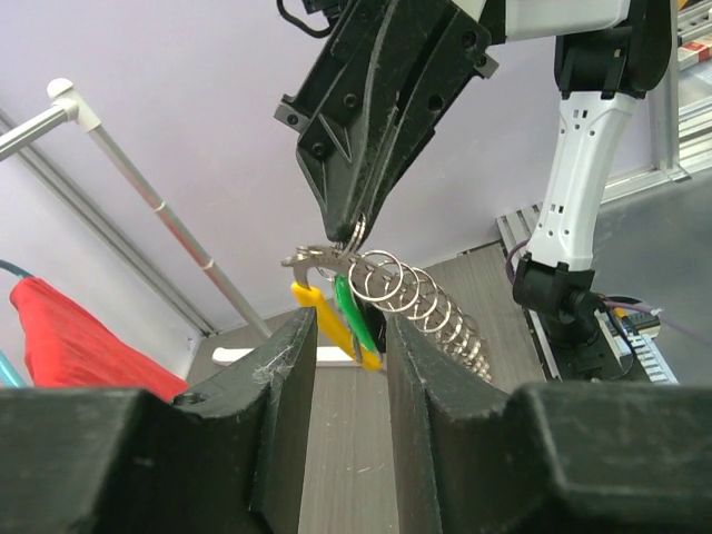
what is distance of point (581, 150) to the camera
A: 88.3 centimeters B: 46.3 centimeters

B

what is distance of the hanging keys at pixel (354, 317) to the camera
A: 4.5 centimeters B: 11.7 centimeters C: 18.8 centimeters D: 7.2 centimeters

C

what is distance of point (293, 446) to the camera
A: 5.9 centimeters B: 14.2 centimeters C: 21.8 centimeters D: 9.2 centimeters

D

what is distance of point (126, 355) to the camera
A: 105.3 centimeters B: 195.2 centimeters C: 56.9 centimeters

C

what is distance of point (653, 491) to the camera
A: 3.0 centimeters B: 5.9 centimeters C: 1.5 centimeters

A

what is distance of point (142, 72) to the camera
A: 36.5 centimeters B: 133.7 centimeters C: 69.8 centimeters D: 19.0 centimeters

C

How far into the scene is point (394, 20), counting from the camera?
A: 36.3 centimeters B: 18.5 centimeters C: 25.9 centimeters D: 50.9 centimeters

B

